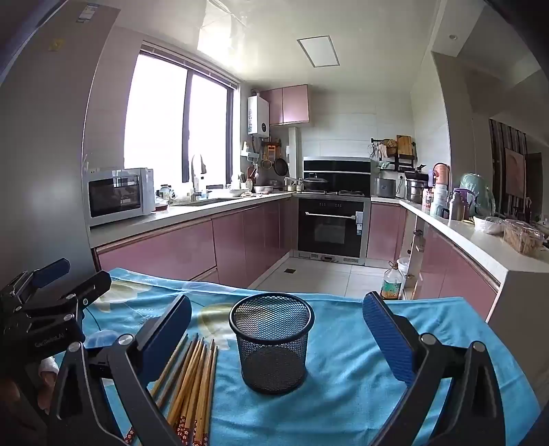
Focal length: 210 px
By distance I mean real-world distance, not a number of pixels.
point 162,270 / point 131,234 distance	0.24 m
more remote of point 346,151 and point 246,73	point 346,151
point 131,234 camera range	0.73 m
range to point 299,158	2.82 m
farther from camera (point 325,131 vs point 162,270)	point 325,131
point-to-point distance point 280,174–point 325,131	0.90 m
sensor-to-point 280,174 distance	2.89 m
